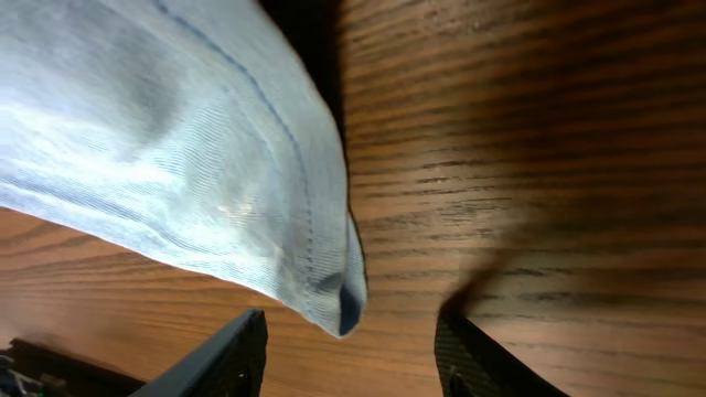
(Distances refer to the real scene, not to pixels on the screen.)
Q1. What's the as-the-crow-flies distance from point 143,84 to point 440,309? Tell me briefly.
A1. 8.9 centimetres or so.

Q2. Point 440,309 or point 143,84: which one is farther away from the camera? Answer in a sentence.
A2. It's point 440,309.

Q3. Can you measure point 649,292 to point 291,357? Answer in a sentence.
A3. That's roughly 13.0 centimetres.

